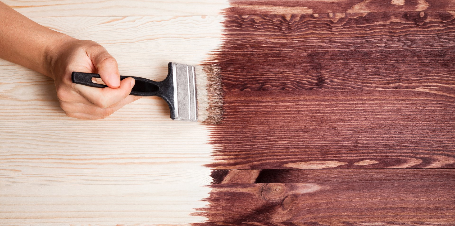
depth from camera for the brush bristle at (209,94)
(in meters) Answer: Approx. 0.435 m.
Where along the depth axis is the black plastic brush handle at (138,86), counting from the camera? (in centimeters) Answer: Approx. 39.5 cm.
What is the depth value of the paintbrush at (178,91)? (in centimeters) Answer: Approx. 40.9 cm.
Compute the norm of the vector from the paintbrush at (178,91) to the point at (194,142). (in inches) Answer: Approx. 3.0 in.
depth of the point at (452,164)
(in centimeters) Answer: Approx. 42.8 cm.
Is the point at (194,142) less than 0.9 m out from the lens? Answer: Yes.
